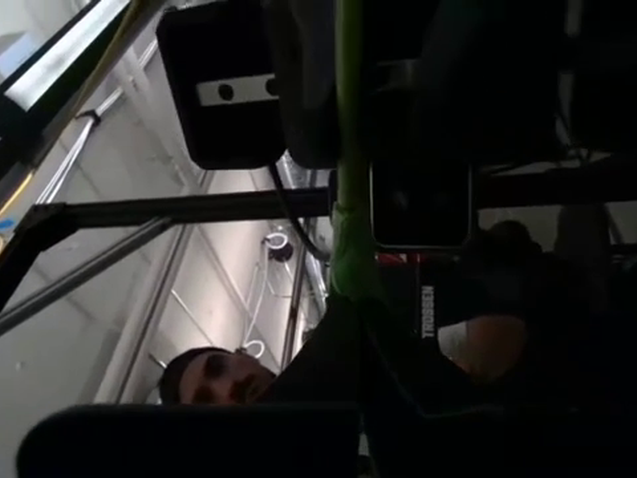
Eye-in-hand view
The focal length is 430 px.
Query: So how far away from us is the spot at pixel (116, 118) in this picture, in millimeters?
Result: Approx. 3010 millimeters.
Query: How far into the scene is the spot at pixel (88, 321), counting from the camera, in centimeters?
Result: Approx. 248.5 centimeters.
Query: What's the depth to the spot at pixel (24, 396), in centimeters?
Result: Approx. 202.7 centimeters.
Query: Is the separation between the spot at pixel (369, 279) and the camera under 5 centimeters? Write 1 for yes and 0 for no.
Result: 0
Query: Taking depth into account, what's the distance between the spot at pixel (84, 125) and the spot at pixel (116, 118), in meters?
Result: Approx. 0.310 meters.
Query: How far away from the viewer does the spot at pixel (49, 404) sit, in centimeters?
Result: Approx. 215.7 centimeters.
